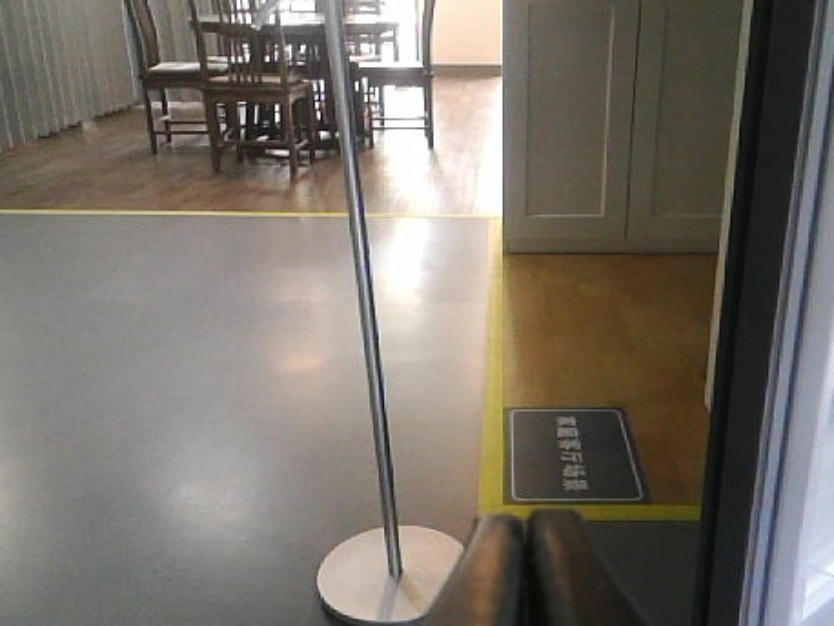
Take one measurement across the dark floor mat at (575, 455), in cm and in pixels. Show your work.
True size: about 28.6 cm
Edges: (508, 455), (636, 455)
Size in pixels = 636 - 508 = 128 px
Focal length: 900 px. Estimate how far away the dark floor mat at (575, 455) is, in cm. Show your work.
Depth = focal length * true size / size in pixels = 900 * 28.6 / 128 = 201.1 cm
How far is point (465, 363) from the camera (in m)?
2.48
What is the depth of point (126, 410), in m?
2.22
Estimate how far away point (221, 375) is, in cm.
239.9
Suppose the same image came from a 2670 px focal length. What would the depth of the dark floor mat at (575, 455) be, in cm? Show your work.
Depth = focal length * true size / size in pixels = 2670 * 28.6 / 128 = 596.6 cm
